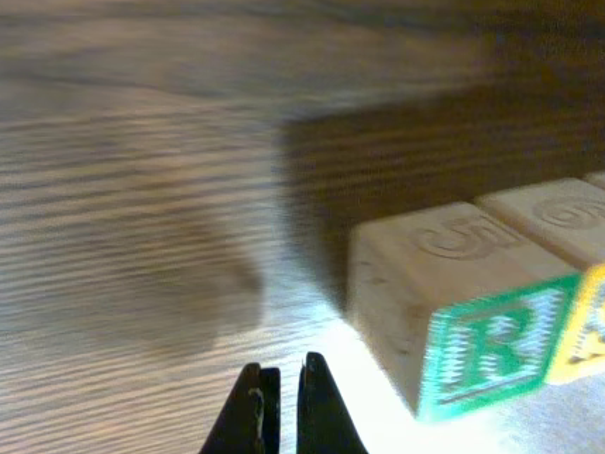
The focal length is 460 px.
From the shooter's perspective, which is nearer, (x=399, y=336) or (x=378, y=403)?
(x=399, y=336)

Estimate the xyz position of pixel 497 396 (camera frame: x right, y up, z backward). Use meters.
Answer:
(0.039, -0.034, -0.094)

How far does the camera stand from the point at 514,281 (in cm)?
8.2

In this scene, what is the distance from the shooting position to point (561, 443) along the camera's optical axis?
18.7 centimetres

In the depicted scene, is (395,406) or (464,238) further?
(395,406)

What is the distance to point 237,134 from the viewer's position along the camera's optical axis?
82 millimetres

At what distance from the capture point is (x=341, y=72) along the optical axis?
0.276ft

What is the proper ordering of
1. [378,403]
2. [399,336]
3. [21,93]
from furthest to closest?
[378,403], [399,336], [21,93]

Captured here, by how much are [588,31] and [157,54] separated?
0.290 feet

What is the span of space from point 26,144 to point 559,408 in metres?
0.19

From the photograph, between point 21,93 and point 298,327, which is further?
point 298,327

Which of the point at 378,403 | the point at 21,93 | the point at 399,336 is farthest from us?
the point at 378,403

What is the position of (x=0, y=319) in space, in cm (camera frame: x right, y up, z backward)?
(-5.7, -1.7, -8.2)

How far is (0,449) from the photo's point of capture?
0.313 feet

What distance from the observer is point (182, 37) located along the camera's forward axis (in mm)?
72

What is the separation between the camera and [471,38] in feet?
0.30

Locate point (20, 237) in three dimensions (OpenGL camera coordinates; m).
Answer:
(-0.049, -0.002, -0.077)

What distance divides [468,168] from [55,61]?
3.33 inches

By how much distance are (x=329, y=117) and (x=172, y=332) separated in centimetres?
5.5

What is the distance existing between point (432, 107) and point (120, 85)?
2.35 inches

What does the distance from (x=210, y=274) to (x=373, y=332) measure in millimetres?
37

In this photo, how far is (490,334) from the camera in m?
0.08

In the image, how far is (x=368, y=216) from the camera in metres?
0.10
